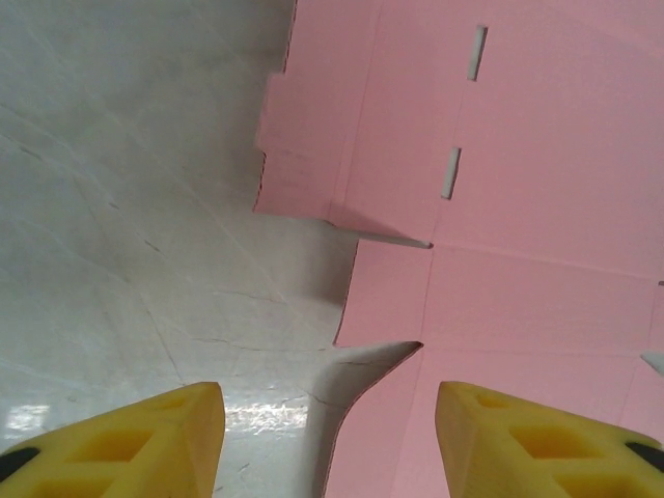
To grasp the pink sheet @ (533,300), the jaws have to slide right.
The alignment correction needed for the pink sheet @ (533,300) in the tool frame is 95 mm to the right and 30 mm down.
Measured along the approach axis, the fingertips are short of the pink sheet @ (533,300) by 89 mm.
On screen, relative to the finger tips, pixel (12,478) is lower.
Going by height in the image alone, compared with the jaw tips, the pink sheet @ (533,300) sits higher.
